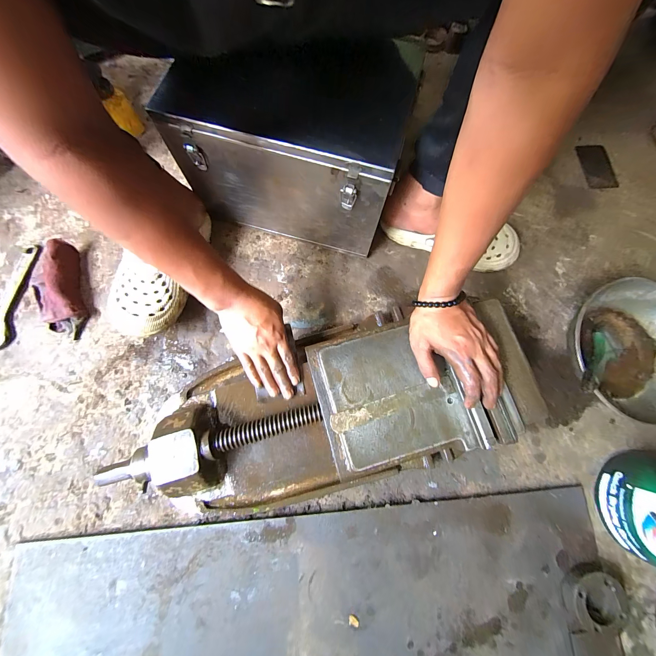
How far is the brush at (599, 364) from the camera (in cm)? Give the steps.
Edge pixels: (604, 331), (593, 390)
Actual size across the view: about 9.8 cm
Size in pixels = sqrt((604 - 593)^2 + (390 - 331)^2) = 60 px
Focal length: about 280 px
Depth = focal length * actual size / size in pixels = 280 * 9.8 / 60 = 45.7 cm
